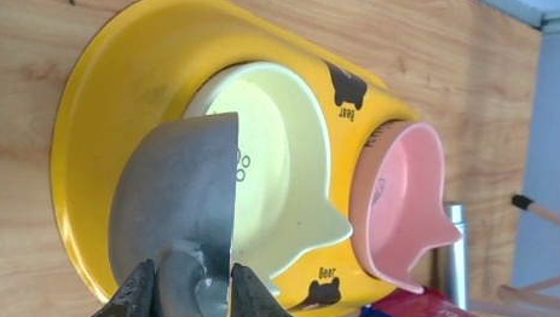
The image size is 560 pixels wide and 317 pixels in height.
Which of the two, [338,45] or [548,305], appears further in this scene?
[548,305]

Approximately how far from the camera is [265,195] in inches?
13.33

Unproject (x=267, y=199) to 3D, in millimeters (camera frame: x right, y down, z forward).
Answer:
(-9, 26, 339)

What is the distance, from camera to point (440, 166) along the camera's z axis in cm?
47.3

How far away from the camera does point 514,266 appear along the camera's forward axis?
85.3 cm

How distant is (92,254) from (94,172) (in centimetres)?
4.6

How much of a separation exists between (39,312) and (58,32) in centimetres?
14.4

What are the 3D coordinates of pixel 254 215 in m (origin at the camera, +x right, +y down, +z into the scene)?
(-0.017, 0.036, 0.330)

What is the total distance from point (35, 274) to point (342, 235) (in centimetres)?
18.1

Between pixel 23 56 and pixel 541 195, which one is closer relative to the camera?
pixel 23 56

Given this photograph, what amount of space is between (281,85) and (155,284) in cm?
21.3

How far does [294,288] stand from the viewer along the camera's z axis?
1.139 ft

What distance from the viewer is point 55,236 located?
0.256 metres

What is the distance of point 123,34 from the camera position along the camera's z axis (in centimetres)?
27.8

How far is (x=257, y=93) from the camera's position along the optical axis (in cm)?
32.0

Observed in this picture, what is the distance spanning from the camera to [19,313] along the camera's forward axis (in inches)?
9.55

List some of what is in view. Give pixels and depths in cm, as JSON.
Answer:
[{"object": "cream bowl", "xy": [278, 173], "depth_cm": 34.6}]

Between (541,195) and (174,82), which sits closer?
(174,82)
